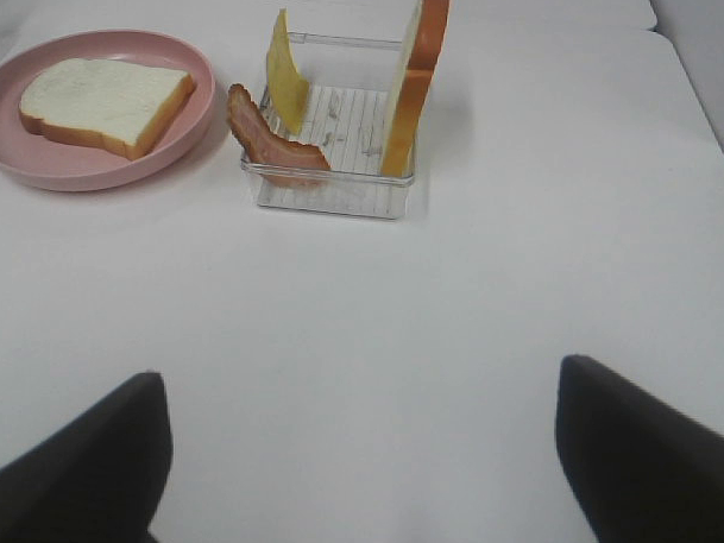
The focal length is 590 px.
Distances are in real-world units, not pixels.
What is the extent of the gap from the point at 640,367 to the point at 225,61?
472 millimetres

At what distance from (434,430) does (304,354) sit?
97 millimetres

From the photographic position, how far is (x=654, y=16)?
691mm

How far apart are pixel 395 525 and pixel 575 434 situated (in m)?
0.25

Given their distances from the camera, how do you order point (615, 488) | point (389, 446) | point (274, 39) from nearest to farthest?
1. point (615, 488)
2. point (389, 446)
3. point (274, 39)

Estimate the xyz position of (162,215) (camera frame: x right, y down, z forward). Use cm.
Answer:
(-15.8, -4.4, 46.9)

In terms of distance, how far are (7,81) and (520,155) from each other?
467mm

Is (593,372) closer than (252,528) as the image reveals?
Yes

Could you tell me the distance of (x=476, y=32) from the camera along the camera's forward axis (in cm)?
65.5

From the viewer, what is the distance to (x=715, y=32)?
0.57 metres

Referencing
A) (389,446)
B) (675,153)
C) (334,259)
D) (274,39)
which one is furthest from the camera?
(675,153)

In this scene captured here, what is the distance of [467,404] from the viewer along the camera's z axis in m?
0.38

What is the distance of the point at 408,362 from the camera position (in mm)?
398

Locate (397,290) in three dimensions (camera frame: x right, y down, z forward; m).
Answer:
(0.026, 0.014, 0.434)

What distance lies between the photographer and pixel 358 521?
0.34 m

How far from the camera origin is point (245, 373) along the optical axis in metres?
0.39

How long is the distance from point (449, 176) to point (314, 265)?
15.1 centimetres

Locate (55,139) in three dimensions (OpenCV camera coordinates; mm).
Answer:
(-262, -113, 506)

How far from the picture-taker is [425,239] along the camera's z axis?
1.527ft

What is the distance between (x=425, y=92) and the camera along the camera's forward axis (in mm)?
432

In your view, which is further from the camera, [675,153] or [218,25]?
[218,25]

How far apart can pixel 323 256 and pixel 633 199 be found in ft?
0.87

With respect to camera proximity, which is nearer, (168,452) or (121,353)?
(168,452)
